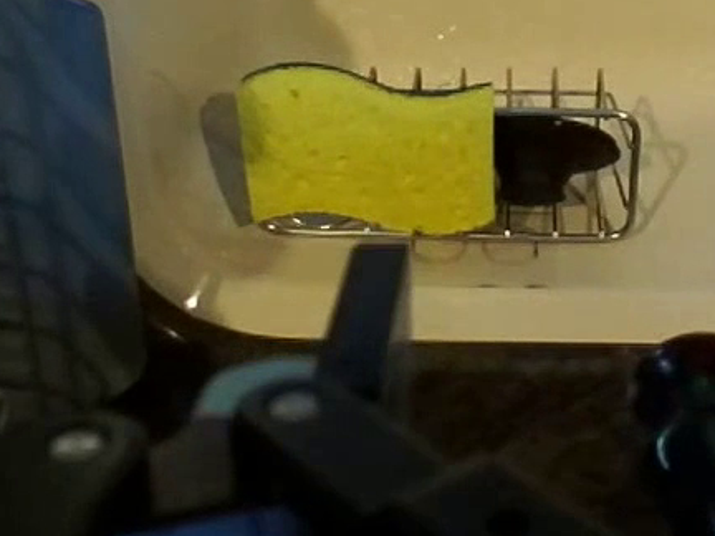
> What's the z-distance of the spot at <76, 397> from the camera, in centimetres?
Around 54.9 centimetres.
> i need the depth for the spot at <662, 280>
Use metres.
About 0.572 metres.
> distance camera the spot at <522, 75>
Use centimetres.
That's 69.8 centimetres.
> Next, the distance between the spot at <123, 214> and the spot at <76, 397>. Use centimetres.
That's roughly 9.4 centimetres.
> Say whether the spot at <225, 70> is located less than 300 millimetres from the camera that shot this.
no
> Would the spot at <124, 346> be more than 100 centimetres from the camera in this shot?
no
